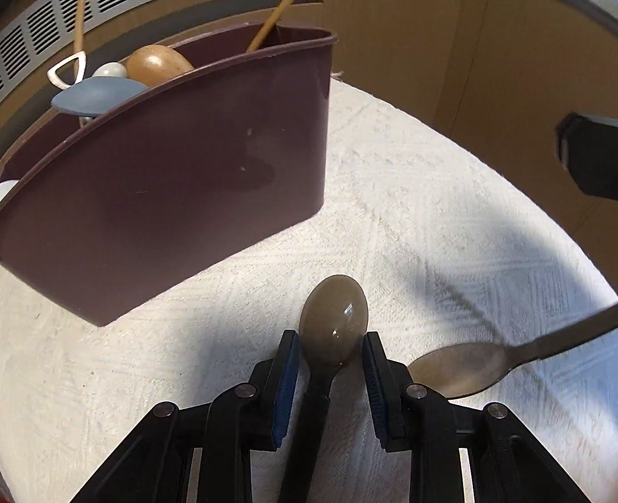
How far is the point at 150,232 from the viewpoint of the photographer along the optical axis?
111mm

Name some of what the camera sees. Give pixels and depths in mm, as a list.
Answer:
- dark-handled brown spoon (334, 321): 117 mm
- maroon utensil bin (159, 187): 97 mm
- white towel (440, 214): 166 mm

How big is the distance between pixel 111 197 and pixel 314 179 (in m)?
0.101

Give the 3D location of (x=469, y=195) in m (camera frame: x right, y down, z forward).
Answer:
(0.117, -0.043, 0.175)

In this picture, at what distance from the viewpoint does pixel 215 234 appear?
0.136m

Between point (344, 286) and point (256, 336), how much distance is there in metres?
0.050

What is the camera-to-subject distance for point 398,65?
17.36 inches

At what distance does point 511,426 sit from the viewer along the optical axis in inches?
1.94

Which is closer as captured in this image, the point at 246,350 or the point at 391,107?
the point at 246,350

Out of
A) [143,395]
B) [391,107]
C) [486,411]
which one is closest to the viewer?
[486,411]

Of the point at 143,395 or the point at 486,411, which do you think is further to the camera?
the point at 143,395

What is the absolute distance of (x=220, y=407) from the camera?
67 millimetres

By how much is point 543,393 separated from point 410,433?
0.376ft

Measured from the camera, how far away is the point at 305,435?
0.104 metres

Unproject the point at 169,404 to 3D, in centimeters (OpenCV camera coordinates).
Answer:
(-4.4, 4.6, 6.7)

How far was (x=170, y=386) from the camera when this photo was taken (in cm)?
11.6

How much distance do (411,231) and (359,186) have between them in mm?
48

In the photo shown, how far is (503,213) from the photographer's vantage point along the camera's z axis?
166mm
